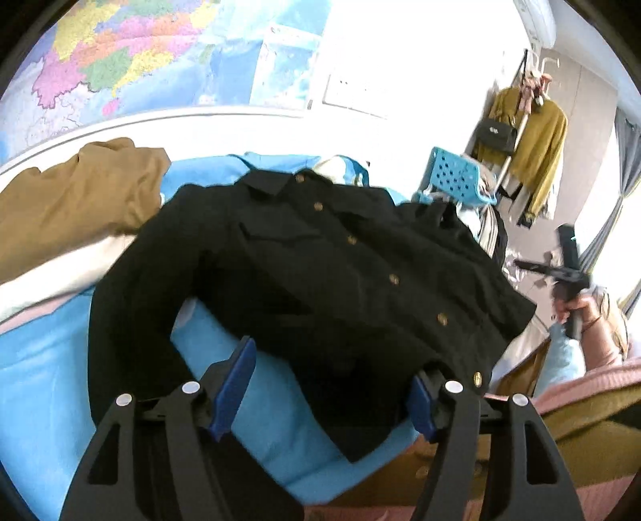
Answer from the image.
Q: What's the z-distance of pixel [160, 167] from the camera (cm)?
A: 20.9 cm.
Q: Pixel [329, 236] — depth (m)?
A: 0.328 m.
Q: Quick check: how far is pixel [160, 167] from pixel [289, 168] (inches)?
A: 13.5 in.
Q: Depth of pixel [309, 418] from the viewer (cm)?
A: 15.9 cm.
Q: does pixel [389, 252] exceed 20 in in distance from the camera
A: No.
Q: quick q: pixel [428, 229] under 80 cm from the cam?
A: Yes.
